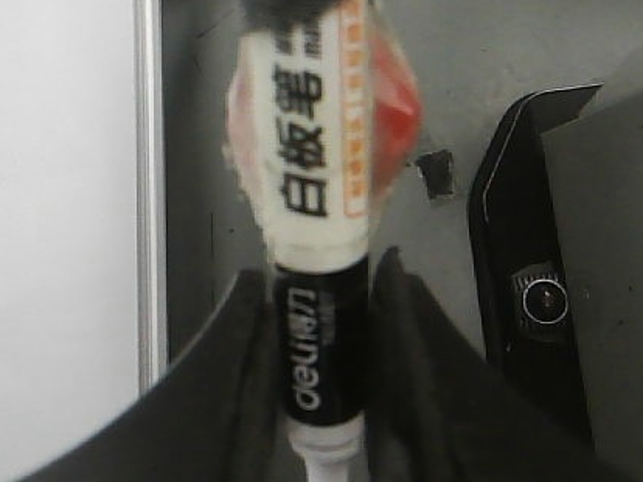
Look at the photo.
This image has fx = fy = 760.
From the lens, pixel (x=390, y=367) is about 9.3 cm away.
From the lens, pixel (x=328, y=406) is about 10.8 cm away.
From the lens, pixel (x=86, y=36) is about 41.6 cm away.
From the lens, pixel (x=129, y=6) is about 44.2 cm away.
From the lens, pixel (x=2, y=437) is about 36.2 cm away.
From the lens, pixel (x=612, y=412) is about 74.5 cm away.
